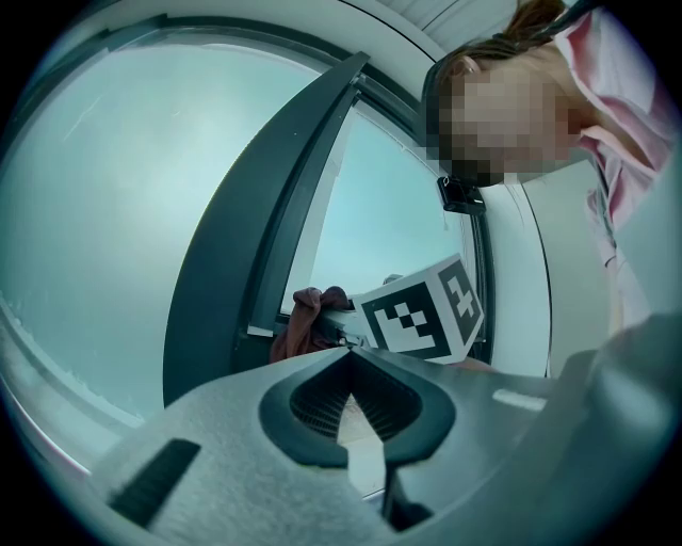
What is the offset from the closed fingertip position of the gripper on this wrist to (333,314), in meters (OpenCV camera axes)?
(-0.023, -0.003, 0.075)

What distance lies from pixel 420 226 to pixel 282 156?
473 mm

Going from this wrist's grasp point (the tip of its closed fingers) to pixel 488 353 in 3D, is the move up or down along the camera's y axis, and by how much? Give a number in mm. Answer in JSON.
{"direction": "down", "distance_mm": 306}

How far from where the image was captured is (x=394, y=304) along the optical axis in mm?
105

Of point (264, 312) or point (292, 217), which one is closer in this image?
point (264, 312)

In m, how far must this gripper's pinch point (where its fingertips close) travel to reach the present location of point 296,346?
0.081

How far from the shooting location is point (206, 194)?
216mm

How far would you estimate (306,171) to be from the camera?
24.2cm

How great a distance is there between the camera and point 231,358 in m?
0.142

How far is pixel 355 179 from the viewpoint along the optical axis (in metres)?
0.404

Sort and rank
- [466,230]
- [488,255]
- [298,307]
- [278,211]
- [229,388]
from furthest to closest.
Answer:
[466,230]
[488,255]
[278,211]
[298,307]
[229,388]

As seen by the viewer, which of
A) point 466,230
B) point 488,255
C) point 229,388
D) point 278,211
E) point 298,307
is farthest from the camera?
point 466,230

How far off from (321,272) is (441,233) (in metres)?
0.536

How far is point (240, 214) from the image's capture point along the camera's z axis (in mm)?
162

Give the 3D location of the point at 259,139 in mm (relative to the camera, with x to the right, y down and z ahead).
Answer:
(-125, -191, 178)

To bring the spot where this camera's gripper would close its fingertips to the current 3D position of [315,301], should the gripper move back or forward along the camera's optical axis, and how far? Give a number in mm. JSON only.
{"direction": "forward", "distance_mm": 66}

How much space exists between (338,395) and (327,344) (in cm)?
9.9

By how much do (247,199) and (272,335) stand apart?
0.171 meters

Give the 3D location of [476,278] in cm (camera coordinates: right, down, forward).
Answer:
(60.2, 3.5, 62.6)

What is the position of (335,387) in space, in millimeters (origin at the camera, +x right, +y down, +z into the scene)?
(-7, 72, 86)

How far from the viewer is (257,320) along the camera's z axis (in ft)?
0.597

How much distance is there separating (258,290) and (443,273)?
197 millimetres

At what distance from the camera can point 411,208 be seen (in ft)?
1.675

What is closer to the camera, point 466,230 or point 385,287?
point 385,287

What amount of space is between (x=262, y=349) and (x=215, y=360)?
67 millimetres

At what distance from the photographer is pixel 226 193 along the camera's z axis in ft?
0.508
